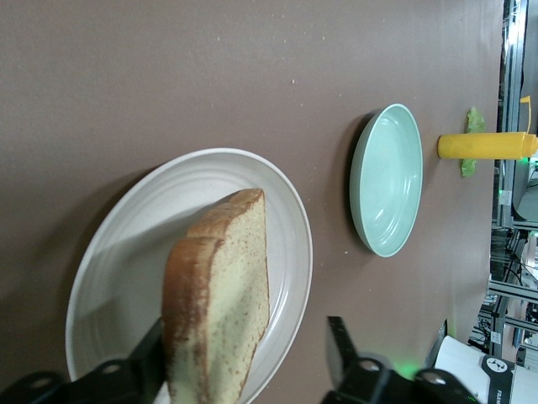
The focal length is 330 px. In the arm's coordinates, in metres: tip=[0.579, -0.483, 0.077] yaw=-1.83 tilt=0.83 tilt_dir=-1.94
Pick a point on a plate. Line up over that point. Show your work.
Plate: pixel (114, 300)
Spot straight below the gripper: (251, 329)
Gap right in the picture ~ -0.038 m
Gap up in the picture ~ 0.006 m
Picture right, in the arm's axes = (cos(yaw), sin(yaw)) = (cos(-1.83), sin(-1.83)) = (-0.256, -0.967)
Picture up, in the arm's axes = (-sin(yaw), cos(yaw)) = (0.967, -0.256)
Move = gap right * picture right + gap up * picture up = -0.038 * (-0.256, -0.967) + 0.006 * (0.967, -0.256) = (0.016, 0.035) m
Goal = tip + move = (0.579, -0.483) + (0.016, 0.035) = (0.595, -0.448) m
Length of the move = sqrt(0.016**2 + 0.035**2) = 0.038 m
Lined up already (within 0.02 m)? 0.038 >= 0.02, so no
